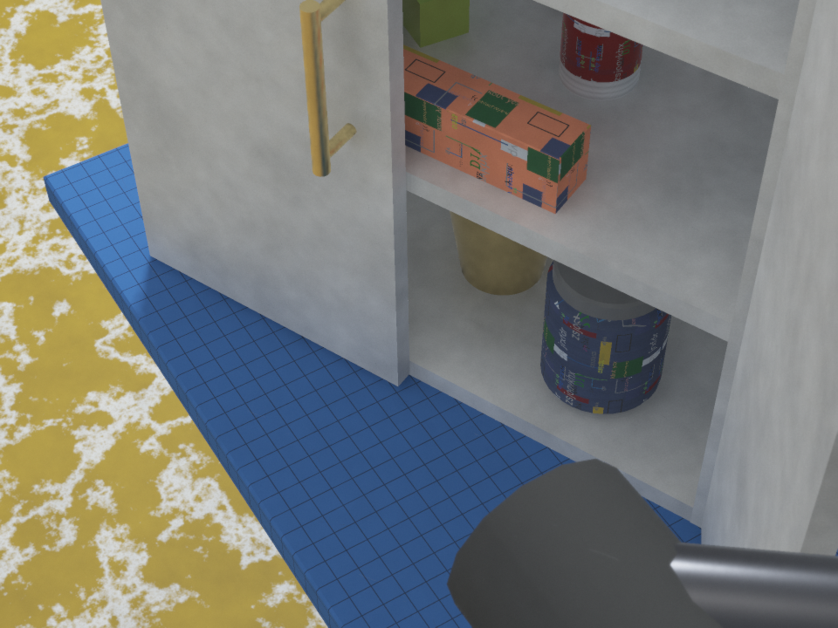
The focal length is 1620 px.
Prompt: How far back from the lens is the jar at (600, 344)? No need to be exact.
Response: 1.02 m.

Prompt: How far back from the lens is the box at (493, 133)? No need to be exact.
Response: 0.94 m.

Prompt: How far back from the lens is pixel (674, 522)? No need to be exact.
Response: 1.04 m.

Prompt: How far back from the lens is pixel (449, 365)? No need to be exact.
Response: 1.11 m.

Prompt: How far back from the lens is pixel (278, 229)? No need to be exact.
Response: 1.07 m.

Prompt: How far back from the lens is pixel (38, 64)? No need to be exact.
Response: 2.42 m.

